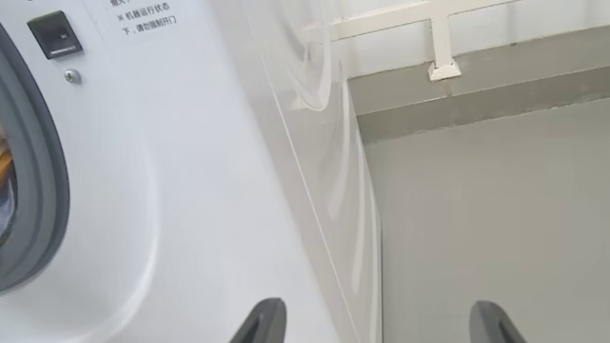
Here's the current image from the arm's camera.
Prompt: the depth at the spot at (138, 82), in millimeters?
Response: Somewhere near 257 mm.

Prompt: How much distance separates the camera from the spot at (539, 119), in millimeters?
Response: Maybe 868 mm.

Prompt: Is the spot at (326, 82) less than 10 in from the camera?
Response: no

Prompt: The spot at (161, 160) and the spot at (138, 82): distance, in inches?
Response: About 1.8 in apart.

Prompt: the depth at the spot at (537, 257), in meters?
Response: Around 0.590 m.

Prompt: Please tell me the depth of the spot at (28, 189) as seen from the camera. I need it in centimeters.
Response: It's roughly 32.5 cm from the lens.

